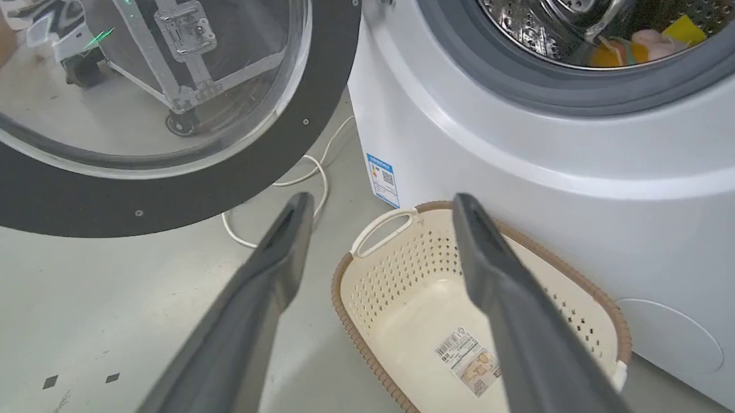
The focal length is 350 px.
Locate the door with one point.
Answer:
(319,108)

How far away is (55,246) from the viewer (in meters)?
0.842

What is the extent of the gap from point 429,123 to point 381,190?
0.802 ft

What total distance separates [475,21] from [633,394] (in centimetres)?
50.0

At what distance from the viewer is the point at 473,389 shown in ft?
1.533

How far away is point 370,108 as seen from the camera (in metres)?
0.555

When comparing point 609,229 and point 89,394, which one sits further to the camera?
point 89,394

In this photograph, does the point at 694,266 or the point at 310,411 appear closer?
the point at 694,266

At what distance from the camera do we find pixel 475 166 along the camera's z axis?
0.453 meters

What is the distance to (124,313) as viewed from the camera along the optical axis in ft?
2.206

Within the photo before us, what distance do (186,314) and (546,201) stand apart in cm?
62.6

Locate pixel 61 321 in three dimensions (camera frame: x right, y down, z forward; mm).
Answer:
(-592, 224, 676)

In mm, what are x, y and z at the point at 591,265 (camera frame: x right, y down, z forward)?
(260, 69, 402)

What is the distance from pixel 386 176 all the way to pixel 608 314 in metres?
0.397

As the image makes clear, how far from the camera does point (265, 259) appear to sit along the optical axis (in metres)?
0.085

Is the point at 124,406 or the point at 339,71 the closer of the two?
the point at 339,71

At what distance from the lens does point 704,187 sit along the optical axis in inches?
10.59

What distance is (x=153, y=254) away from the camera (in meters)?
0.780
